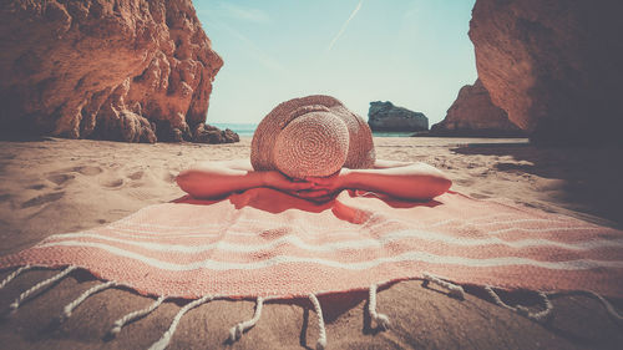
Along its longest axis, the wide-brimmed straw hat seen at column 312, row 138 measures 35 centimetres.
